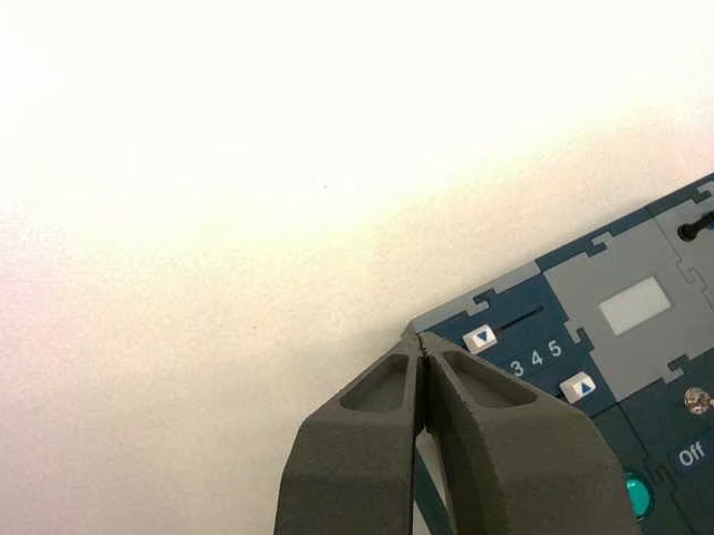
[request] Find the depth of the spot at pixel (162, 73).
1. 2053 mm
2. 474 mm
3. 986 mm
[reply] 2. 474 mm
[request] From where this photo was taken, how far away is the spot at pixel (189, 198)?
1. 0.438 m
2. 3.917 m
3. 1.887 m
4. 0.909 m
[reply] 1. 0.438 m
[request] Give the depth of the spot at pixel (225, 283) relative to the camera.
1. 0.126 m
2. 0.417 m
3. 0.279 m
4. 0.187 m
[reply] 2. 0.417 m
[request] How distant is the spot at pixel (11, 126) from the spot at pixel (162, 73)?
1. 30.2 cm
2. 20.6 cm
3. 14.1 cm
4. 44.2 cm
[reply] 3. 14.1 cm
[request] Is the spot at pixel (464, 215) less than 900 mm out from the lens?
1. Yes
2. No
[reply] 1. Yes
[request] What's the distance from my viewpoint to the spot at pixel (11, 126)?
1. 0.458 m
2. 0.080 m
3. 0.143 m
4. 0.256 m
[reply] 1. 0.458 m
